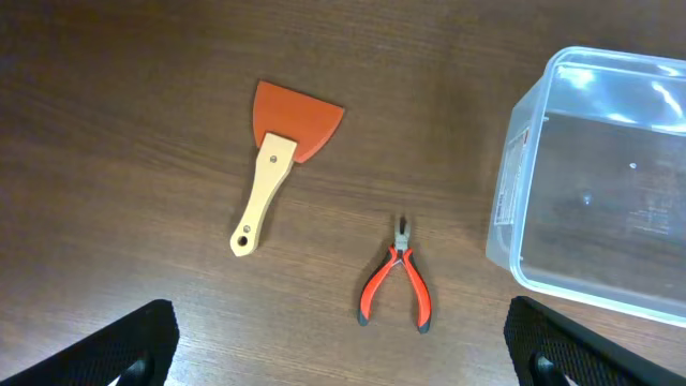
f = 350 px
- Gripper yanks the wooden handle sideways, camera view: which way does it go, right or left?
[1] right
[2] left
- [1] right
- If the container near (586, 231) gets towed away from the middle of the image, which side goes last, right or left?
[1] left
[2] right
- [1] left
